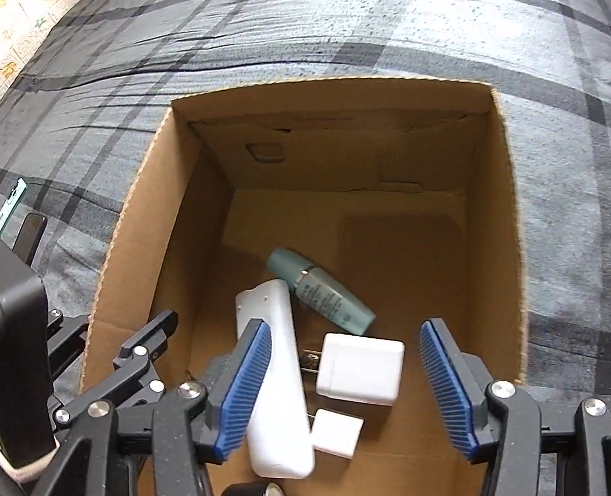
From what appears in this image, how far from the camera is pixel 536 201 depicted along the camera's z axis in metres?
0.235

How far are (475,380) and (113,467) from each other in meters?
0.100

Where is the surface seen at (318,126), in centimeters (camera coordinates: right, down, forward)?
(0.7, -8.2, 21.4)

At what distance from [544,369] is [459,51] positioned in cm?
37.7

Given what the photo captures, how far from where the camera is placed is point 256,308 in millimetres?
227

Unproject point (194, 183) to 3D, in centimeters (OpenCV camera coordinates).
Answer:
(-8.6, -4.9, 24.0)

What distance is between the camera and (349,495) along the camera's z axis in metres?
0.184

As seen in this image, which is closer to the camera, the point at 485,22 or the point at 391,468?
the point at 391,468

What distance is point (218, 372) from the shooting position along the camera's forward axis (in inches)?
3.61

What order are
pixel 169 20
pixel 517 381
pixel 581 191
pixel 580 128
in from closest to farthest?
pixel 517 381, pixel 581 191, pixel 580 128, pixel 169 20

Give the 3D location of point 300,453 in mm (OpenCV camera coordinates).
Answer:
(-7, 127, 177)

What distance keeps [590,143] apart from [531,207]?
134mm

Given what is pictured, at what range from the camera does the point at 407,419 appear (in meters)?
0.197

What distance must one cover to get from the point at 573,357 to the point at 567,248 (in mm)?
93

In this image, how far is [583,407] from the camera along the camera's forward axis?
5.7 centimetres

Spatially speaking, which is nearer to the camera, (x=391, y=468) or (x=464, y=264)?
(x=391, y=468)

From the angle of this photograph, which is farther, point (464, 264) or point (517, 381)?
point (464, 264)

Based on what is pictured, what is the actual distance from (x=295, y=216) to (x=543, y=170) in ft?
0.771

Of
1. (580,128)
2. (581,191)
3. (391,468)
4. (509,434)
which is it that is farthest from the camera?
(580,128)

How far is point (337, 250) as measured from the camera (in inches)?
10.18

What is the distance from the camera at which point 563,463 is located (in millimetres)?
55

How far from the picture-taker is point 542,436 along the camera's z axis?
5.8 cm

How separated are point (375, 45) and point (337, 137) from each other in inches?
9.65
